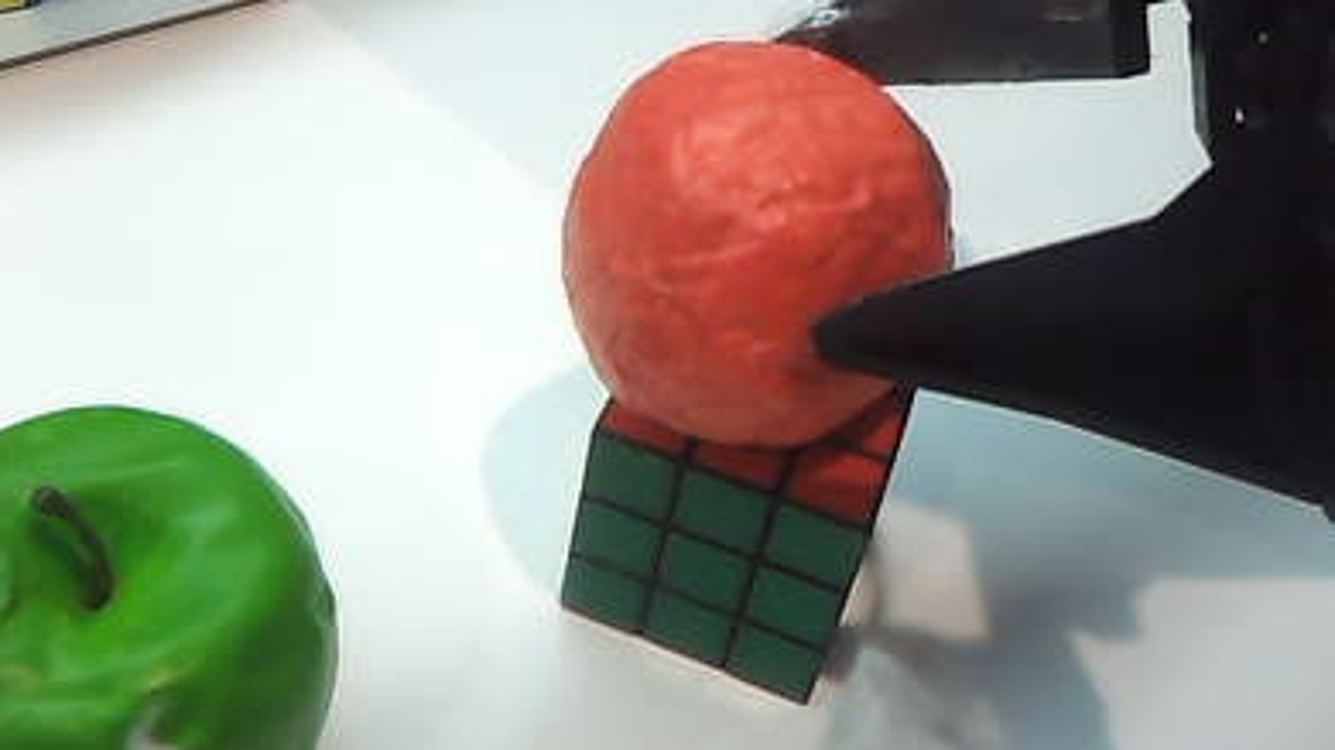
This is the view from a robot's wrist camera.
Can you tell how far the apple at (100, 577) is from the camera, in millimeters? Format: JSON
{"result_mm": 251}
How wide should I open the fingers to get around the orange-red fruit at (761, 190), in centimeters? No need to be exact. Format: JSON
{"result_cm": 6}
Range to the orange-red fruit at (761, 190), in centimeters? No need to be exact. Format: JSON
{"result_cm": 26}
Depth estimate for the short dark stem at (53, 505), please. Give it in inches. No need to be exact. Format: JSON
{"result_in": 10}
